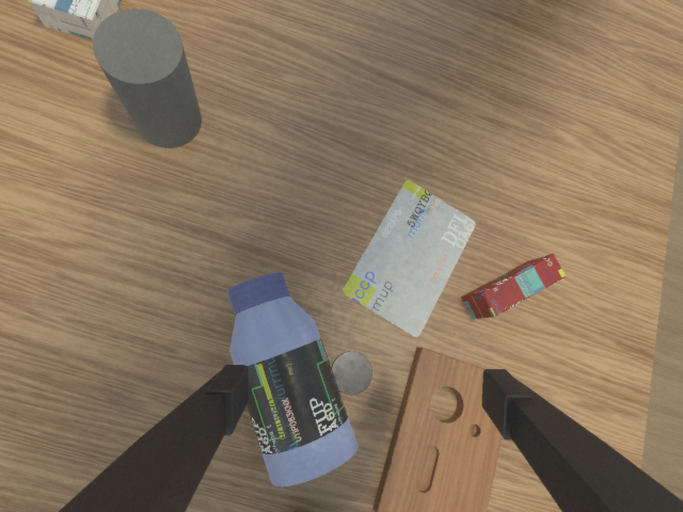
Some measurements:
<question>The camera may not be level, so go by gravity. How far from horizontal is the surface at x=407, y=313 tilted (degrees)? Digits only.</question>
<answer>0</answer>
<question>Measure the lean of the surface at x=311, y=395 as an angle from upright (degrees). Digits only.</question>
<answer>71</answer>
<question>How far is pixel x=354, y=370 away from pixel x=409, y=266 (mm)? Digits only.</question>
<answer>71</answer>
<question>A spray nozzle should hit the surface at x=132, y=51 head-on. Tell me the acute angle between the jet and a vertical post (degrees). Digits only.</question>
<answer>0</answer>
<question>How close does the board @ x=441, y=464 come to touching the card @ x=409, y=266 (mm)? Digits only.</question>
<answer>6</answer>
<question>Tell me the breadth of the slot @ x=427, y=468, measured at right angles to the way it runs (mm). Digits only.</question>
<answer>9</answer>
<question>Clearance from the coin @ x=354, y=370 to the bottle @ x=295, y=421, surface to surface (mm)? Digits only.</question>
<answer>9</answer>
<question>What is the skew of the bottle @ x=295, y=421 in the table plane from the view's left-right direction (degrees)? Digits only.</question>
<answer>70</answer>
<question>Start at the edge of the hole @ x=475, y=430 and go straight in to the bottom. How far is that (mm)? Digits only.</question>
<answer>5</answer>
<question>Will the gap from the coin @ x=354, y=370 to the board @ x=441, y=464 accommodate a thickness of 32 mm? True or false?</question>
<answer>False.</answer>
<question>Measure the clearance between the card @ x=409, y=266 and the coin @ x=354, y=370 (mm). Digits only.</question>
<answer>25</answer>
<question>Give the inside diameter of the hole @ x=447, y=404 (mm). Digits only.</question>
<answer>20</answer>
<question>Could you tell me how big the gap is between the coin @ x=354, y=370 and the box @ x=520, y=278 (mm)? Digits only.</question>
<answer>70</answer>
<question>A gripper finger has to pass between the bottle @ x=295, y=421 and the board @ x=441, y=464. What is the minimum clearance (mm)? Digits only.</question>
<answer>27</answer>
